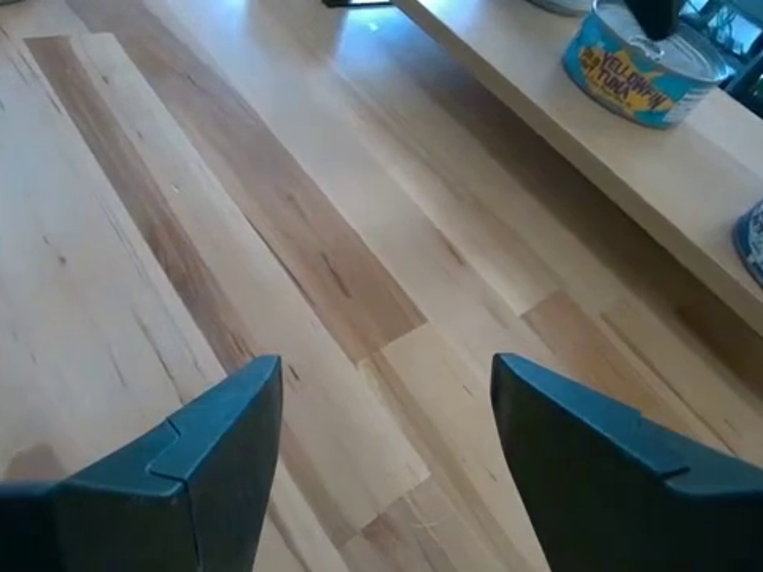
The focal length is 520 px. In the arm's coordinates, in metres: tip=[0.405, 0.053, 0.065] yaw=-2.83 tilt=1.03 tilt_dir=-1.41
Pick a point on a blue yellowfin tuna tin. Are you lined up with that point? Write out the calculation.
Blue yellowfin tuna tin: pixel (647, 78)
Where the gripper would land if it went straight down: (320, 482)
Offset right in the image ≈ 0.166 m
Offset up in the image ≈ 0.211 m
Image right, in the arm's axes = (cos(yaw), sin(yaw)) = (cos(-2.83), sin(-2.83)) = (-0.952, -0.307)
Image up, in the arm's axes = (-sin(yaw), cos(yaw)) = (0.307, -0.952)
Move = offset right × image right + offset up × image up = 0.166 × (-0.952, -0.307) + 0.211 × (0.307, -0.952) = (-0.093, -0.252) m
Goal = tip + move = (0.405, 0.053) + (-0.093, -0.252) = (0.312, -0.199) m
Distance to move = √((-0.093)² + (-0.252)²) = 0.269 m
Lined up (within 0.02 m)? 0.269 ≥ 0.02, so no
